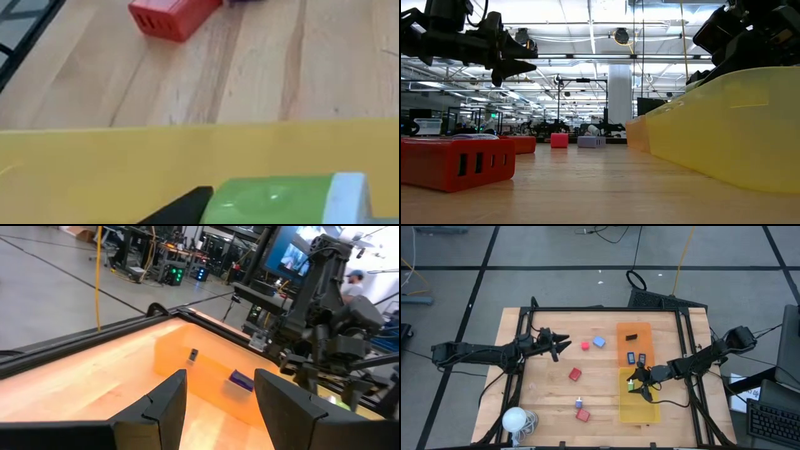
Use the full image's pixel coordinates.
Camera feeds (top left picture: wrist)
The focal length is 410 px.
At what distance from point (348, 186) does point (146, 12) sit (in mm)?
252

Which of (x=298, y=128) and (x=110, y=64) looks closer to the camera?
(x=298, y=128)

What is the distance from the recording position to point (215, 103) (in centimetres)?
25.8

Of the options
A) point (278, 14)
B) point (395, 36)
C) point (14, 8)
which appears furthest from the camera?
point (14, 8)

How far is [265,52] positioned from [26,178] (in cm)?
15.8

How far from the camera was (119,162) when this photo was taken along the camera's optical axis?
182 mm

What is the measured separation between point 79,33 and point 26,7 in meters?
2.293

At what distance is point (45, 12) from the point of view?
1.347 feet

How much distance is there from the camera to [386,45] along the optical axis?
0.241m

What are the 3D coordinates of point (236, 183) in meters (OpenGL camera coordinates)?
(0.009, -0.017, -0.097)

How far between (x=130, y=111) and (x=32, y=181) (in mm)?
89

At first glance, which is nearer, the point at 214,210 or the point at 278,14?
the point at 214,210

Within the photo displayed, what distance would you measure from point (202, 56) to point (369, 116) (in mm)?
126

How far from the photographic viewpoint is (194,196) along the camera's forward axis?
0.323 ft

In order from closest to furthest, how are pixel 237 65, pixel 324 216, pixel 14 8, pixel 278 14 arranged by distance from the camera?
pixel 324 216 → pixel 237 65 → pixel 278 14 → pixel 14 8

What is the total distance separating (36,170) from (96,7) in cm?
22.3

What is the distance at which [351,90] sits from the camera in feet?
0.748

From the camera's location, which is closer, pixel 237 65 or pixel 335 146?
pixel 335 146

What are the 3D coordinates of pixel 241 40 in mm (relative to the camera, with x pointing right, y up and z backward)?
(30, 50, -291)

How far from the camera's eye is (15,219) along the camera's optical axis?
208mm

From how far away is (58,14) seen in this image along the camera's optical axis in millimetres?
399

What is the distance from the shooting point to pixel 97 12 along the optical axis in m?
0.380

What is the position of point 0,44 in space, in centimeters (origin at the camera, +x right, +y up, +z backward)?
(-15.8, 5.4, -37.0)
